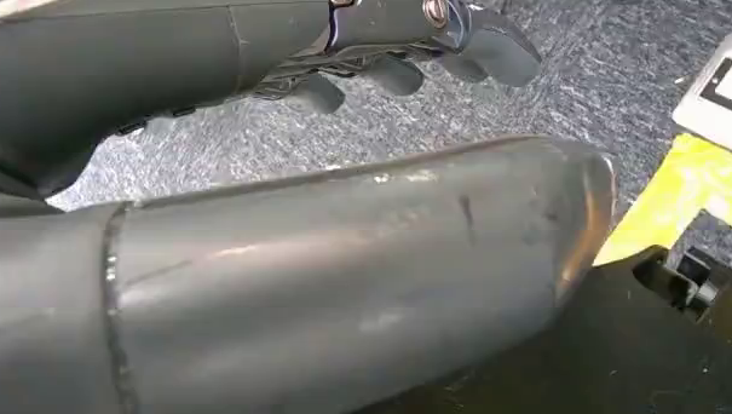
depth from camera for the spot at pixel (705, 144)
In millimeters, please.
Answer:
514 mm
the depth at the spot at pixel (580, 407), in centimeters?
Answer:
10.6 cm
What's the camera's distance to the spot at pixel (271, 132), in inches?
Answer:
34.0 in
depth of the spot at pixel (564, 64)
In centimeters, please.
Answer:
61.1 cm
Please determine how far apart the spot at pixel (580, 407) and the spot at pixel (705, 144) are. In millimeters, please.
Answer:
525 mm
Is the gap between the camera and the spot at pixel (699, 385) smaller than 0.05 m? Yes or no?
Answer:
No
